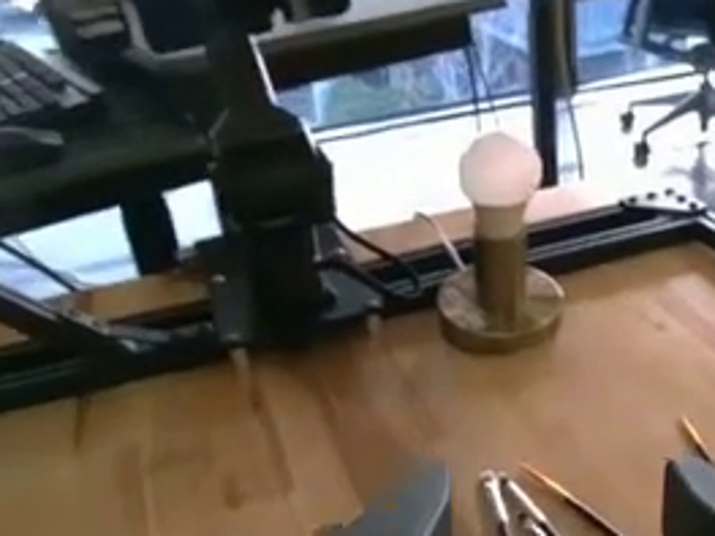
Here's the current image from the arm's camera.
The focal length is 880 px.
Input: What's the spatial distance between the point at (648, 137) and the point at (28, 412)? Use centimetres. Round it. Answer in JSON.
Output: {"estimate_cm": 308}
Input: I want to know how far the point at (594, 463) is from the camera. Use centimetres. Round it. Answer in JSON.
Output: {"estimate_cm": 52}
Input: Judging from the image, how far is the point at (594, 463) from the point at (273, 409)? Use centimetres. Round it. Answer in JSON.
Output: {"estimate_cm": 23}
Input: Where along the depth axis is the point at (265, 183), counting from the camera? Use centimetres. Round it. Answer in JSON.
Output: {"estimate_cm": 65}
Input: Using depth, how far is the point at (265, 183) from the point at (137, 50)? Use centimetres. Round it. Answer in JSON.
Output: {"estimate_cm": 19}
